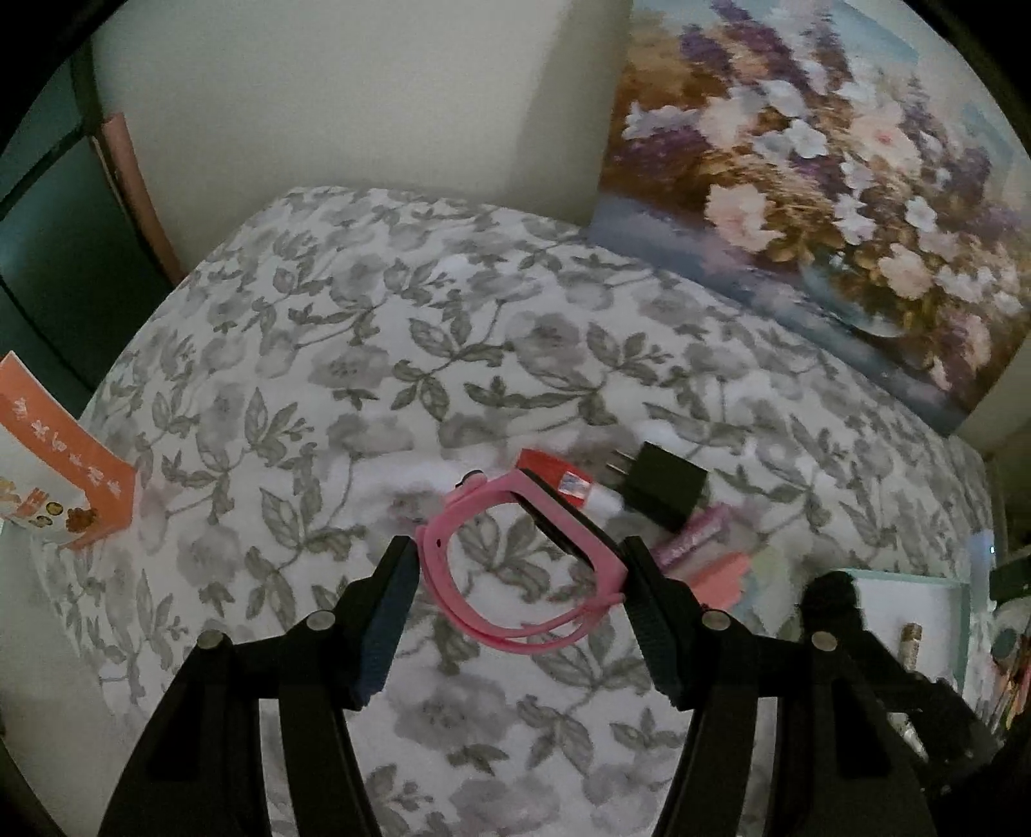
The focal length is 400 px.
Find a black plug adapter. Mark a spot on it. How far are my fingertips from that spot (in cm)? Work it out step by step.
Where the fingertips would meet: at (512, 545), depth ≈ 13.1 cm
Black plug adapter: at (664, 487), depth ≈ 24.0 cm
Forward = object depth - fingertip depth = 24.0 - 13.1 = 10.9 cm
Right of the fingertips ≈ 9.6 cm
Down from the fingertips ≈ -0.6 cm
Total distance = √(forward² + right² + down²) = √(10.9² + 9.6² + (-0.6)²) = 14.5 cm
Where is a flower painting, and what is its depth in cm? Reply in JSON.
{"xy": [721, 172], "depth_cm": 27.4}
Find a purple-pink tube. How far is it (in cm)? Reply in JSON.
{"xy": [703, 527], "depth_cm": 24.3}
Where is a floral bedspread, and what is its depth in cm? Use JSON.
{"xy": [370, 347], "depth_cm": 31.6}
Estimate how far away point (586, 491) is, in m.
0.24
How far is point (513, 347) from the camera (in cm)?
32.0
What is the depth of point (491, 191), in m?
0.45
